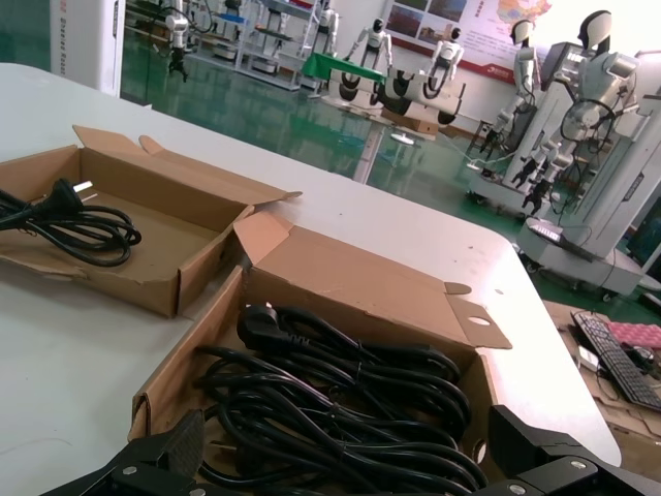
### What depth does the camera see pixel (x=117, y=81) at? A rough figure will do. Spell it out.
Seven feet.

### What depth does the camera see pixel (x=307, y=109) at? A rough figure will do. Spell it out.
Thirteen feet.

### What depth does the camera see pixel (x=504, y=143) at? A rough figure will do. Spell it out.
Nine feet.

### What depth does the camera see pixel (x=618, y=362) at? A rough figure will do. Spell it out.
Three feet.

### What depth does the camera see pixel (x=479, y=200) at? A rough figure will do. Spell it out.
Nine feet.

